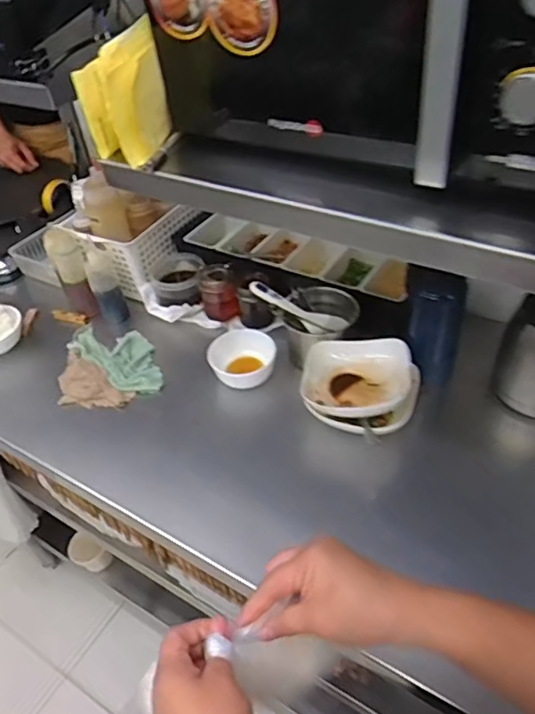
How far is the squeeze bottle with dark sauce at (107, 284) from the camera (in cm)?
101.7
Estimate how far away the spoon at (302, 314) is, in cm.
89.5
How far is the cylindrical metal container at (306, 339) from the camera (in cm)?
92.6
